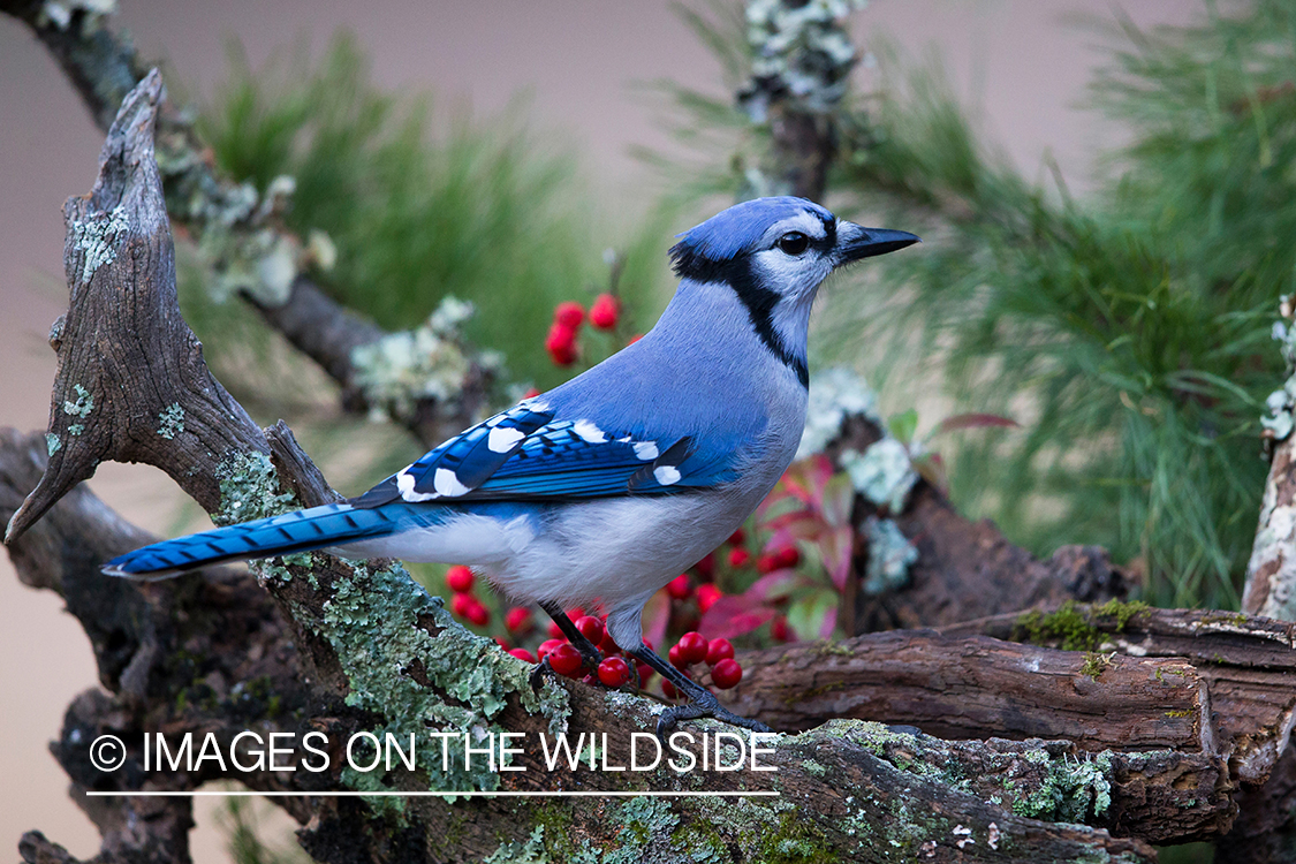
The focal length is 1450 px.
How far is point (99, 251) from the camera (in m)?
0.427
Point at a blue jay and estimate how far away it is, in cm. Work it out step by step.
Location: (609, 449)
Edge pixels: (111, 573), (914, 236)
Size in pixels = sqrt((914 - 111)^2 + (573 - 236)^2) = 871 px
Real size ≈ 26.7 cm
Depth = focal length * real size / size in pixels = 1450 * 26.7 / 871 = 44.4 cm
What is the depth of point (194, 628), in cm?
51.3
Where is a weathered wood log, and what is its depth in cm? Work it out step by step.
Location: (978, 689)
Edge pixels: (722, 694), (1209, 705)
Size in pixels = sqrt((1209 - 722)^2 + (705 - 694)^2) = 487 px
Real size ≈ 15.2 cm
Depth = focal length * real size / size in pixels = 1450 * 15.2 / 487 = 45.3 cm
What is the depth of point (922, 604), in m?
0.559
